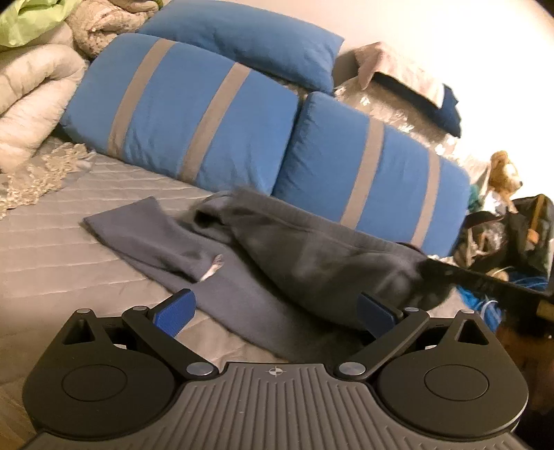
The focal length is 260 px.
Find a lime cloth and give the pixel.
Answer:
(24, 20)

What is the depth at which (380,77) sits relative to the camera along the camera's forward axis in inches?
23.23

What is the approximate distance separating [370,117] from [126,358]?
0.703 metres

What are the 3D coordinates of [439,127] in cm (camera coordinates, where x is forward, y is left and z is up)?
(66.4, -53.7, 34.7)

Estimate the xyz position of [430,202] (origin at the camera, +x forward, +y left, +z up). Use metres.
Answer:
(0.613, -0.426, 0.086)

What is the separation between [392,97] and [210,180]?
584mm

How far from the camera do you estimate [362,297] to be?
12.5cm

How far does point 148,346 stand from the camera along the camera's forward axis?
6.7cm

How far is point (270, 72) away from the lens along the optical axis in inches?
23.90

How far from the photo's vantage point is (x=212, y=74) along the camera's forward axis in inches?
19.72

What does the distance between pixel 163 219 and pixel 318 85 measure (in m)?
0.541

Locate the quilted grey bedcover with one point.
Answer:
(52, 249)

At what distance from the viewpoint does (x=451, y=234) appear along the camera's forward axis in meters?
0.640

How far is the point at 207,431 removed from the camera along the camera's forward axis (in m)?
0.041

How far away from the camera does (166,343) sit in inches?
2.79

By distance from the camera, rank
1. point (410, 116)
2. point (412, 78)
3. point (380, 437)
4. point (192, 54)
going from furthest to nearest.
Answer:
point (410, 116)
point (412, 78)
point (192, 54)
point (380, 437)

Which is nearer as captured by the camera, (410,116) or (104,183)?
(104,183)

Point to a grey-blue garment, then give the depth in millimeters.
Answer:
(221, 277), 311 millimeters

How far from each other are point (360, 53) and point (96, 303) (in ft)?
3.049

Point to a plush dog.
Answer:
(501, 176)

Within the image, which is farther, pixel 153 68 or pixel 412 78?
pixel 412 78
